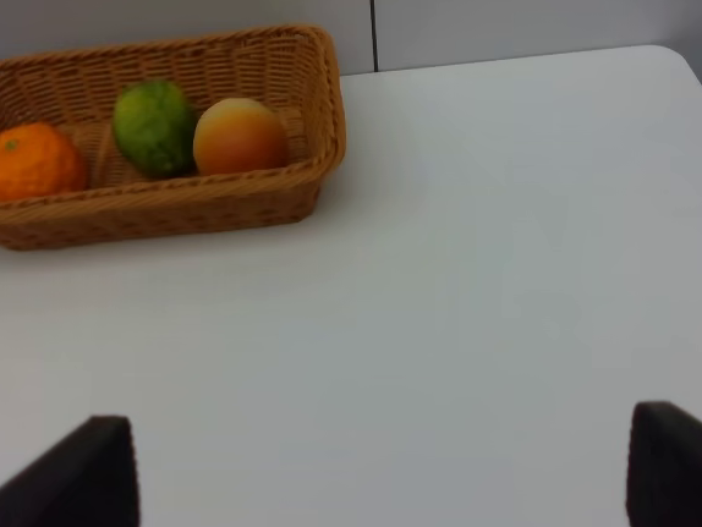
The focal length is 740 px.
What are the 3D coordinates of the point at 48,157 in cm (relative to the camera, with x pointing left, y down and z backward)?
(21.6, -7.6, -54.0)

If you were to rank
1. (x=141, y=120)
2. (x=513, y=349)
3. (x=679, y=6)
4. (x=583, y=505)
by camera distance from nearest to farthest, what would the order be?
(x=583, y=505)
(x=513, y=349)
(x=141, y=120)
(x=679, y=6)

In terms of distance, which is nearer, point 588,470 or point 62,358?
point 588,470

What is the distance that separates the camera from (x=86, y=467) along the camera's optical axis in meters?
0.101

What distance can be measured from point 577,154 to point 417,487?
0.310 m

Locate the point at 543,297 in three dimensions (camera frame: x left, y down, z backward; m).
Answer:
(-0.127, 0.023, -0.490)

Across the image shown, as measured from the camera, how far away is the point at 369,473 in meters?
0.412

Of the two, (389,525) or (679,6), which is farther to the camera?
(679,6)

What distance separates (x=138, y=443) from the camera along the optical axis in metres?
0.437

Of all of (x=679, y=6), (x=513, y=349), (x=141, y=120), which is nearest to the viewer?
(x=513, y=349)

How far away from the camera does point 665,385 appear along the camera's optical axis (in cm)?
43.7

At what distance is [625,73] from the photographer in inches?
25.88

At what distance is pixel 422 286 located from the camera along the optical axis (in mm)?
503

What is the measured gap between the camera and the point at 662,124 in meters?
0.607

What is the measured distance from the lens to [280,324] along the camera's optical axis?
0.489m

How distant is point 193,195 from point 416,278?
0.521ft

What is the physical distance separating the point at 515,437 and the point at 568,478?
0.116 ft

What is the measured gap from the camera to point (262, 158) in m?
0.530

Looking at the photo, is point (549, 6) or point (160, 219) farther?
point (549, 6)

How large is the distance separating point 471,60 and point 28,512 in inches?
25.70

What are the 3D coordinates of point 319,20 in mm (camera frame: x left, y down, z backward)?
(27, -212, -651)

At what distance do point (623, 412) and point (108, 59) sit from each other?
48.5 centimetres

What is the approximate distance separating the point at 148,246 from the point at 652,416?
0.481m
